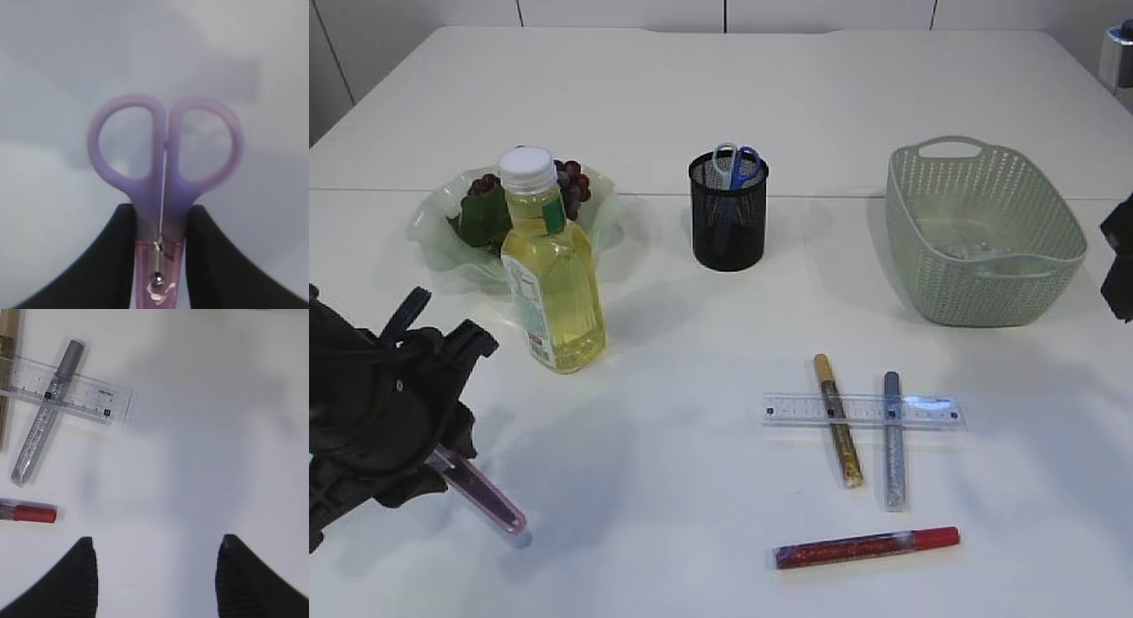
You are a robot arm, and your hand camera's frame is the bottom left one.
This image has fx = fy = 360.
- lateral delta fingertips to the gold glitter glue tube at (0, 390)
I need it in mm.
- Left by 125 mm.
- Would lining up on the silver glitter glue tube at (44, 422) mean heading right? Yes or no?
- No.
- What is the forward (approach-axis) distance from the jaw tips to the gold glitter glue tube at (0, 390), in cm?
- 20.4 cm.
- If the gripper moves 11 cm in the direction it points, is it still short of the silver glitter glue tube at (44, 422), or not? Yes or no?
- Yes.
